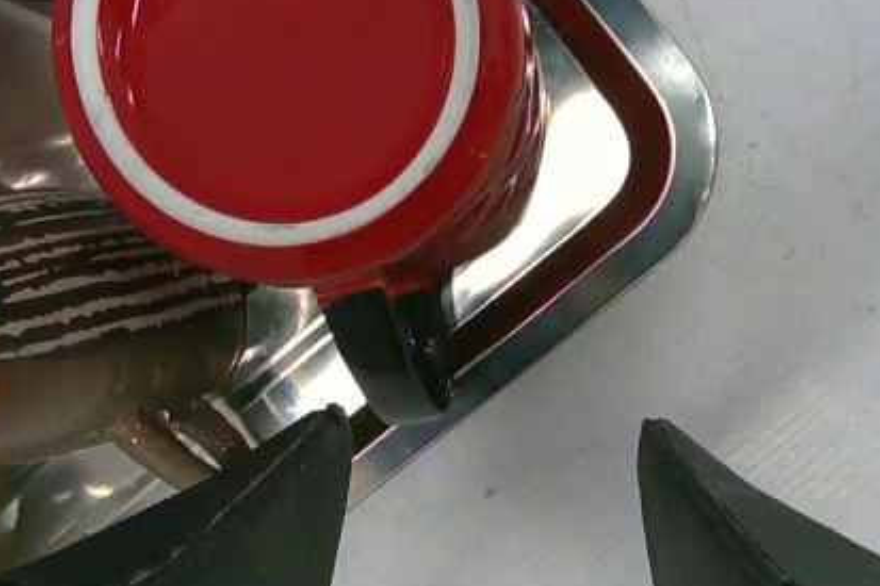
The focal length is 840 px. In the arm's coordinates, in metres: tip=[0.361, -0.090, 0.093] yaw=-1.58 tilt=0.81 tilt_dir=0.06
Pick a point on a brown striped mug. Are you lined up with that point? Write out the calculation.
Brown striped mug: at (54, 329)
Spot straight below the gripper: (531, 379)
Offset right in the image ≈ -0.086 m
Offset up in the image ≈ 0.018 m
Image right, in the arm's axes = (cos(yaw), sin(yaw)) = (cos(-1.58), sin(-1.58)) = (-0.009, -1.000)
Image up, in the arm's axes = (-sin(yaw), cos(yaw)) = (1.000, -0.009)
Move = offset right × image right + offset up × image up = -0.086 × (-0.009, -1.000) + 0.018 × (1.000, -0.009) = (0.019, 0.086) m
Goal = tip + move = (0.361, -0.090) + (0.019, 0.086) = (0.380, -0.004) m
Distance to move = √(0.019² + 0.086²) = 0.088 m
Lined up (within 0.02 m)? 0.088 ≥ 0.02, so no
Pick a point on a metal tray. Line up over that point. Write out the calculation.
Metal tray: at (682, 137)
Spot straight below the gripper: (531, 379)
Offset right in the image ≈ 0.039 m
Offset up in the image ≈ 0.063 m
Image right, in the arm's axes = (cos(yaw), sin(yaw)) = (cos(-1.58), sin(-1.58)) = (-0.009, -1.000)
Image up, in the arm's axes = (-sin(yaw), cos(yaw)) = (1.000, -0.009)
Move = offset right × image right + offset up × image up = 0.039 × (-0.009, -1.000) + 0.063 × (1.000, -0.009) = (0.063, -0.040) m
Goal = tip + move = (0.361, -0.090) + (0.063, -0.040) = (0.424, -0.130) m
Distance to move = √(0.063² + (-0.040)²) = 0.075 m
Already lined up (within 0.02 m)? 0.075 ≥ 0.02, so no
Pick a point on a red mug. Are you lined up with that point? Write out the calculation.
Red mug: at (278, 43)
Spot straight below the gripper: (531, 379)
Offset right in the image ≈ -0.036 m
Offset up in the image ≈ 0.067 m
Image right, in the arm's axes = (cos(yaw), sin(yaw)) = (cos(-1.58), sin(-1.58)) = (-0.009, -1.000)
Image up, in the arm's axes = (-sin(yaw), cos(yaw)) = (1.000, -0.009)
Move = offset right × image right + offset up × image up = -0.036 × (-0.009, -1.000) + 0.067 × (1.000, -0.009) = (0.067, 0.035) m
Goal = tip + move = (0.361, -0.090) + (0.067, 0.035) = (0.428, -0.055) m
Distance to move = √(0.067² + 0.035²) = 0.076 m
Lined up (within 0.02 m)? 0.076 ≥ 0.02, so no
